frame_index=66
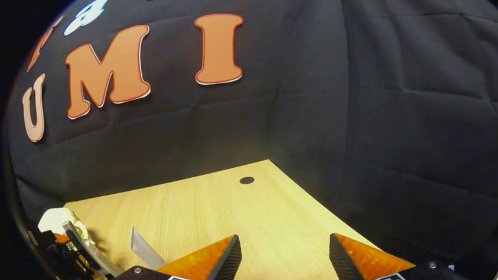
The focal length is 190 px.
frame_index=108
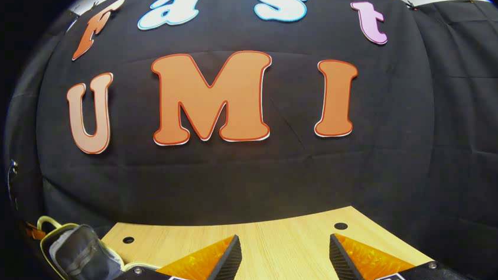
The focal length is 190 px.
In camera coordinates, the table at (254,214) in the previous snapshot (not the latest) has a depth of 46cm.
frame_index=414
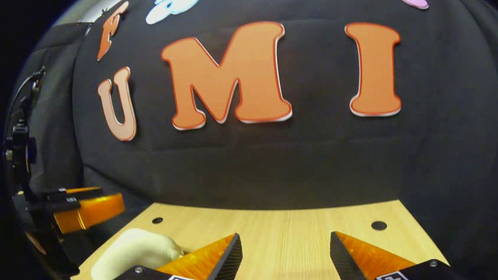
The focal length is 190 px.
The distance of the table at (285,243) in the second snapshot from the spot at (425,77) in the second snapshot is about 94cm.
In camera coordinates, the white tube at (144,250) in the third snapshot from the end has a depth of 20cm.
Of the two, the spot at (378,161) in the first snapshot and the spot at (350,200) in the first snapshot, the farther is the spot at (350,200) in the first snapshot.
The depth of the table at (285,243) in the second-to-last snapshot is 52cm.
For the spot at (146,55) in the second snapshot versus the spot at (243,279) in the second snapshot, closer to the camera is the spot at (243,279) in the second snapshot.
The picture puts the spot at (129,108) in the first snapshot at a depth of 54cm.
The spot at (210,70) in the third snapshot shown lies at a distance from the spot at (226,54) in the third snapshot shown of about 7cm.
